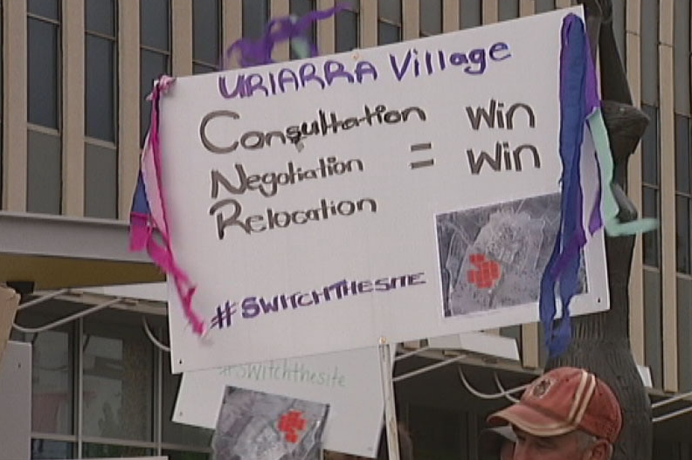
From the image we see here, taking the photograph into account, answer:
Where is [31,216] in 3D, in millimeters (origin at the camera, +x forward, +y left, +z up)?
(11388, 986, 44)

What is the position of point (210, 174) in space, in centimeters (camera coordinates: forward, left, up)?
(878, 33, 13)

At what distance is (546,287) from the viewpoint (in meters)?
8.24

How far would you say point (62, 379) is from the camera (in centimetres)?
3476

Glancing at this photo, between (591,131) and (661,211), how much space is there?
39350 mm

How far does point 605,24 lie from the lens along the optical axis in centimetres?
1261

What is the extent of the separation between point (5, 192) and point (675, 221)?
16853 millimetres

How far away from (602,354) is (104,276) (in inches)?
64.7

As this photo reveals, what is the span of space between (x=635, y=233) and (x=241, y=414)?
3928 mm

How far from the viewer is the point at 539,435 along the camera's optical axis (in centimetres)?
723

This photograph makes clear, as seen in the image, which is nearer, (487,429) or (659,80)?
(487,429)

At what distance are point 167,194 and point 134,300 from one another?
84.5 ft

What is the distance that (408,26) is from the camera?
41575 mm

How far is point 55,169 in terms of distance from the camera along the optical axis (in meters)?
34.2

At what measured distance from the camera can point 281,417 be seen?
43.6 feet

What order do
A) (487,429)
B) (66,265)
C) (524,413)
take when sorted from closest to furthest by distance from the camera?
(524,413) < (487,429) < (66,265)

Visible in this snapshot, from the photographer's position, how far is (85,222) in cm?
1119

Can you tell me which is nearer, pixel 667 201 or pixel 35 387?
pixel 35 387

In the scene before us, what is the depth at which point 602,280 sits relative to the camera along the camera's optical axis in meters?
8.39

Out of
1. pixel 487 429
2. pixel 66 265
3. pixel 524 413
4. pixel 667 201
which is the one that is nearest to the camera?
pixel 524 413

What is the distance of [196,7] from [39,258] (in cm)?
2569

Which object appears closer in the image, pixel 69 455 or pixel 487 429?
pixel 487 429

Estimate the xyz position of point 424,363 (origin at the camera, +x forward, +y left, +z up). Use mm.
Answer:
(40655, -874, -1494)
